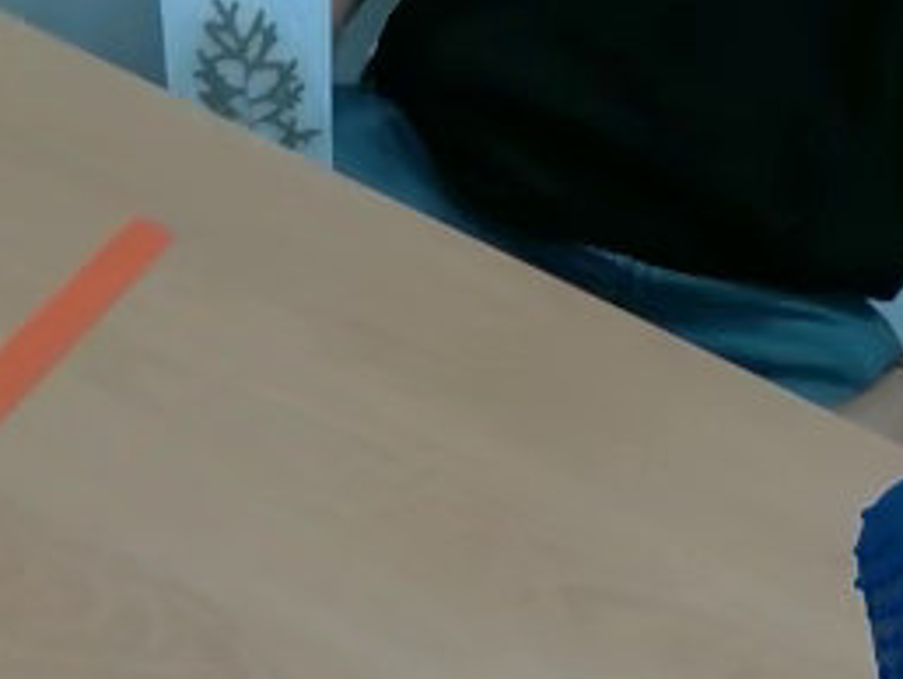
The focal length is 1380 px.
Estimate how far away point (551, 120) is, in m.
0.834
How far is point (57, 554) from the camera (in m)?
0.467
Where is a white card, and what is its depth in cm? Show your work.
Location: (243, 33)
Endpoints: (166, 66), (330, 66)
Span in pixels = 330 − 166 = 164 px
True span ≈ 9.7 cm
Distance from the camera = focal length × true span ÷ span in pixels = 1380 × 9.7 ÷ 164 = 81.6 cm
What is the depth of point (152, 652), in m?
0.454
